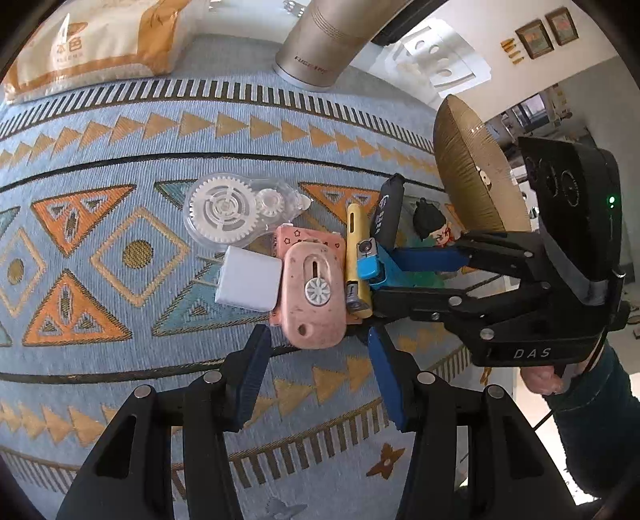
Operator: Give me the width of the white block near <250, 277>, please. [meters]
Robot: 0.029 m
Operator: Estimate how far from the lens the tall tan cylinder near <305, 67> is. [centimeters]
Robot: 17.2 cm
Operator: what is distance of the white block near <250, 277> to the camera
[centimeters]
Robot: 11.2 cm
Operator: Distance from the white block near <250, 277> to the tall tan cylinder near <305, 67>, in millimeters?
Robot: 199 mm
